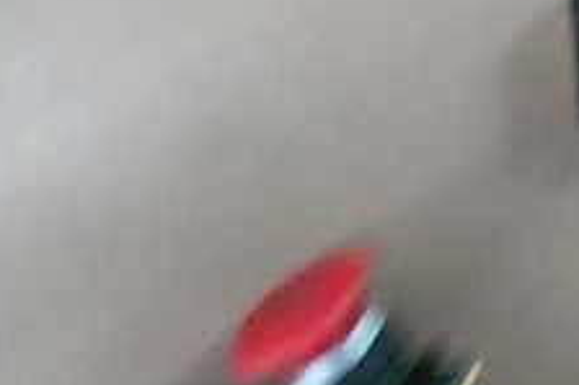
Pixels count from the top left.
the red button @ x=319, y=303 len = 0.04 metres.
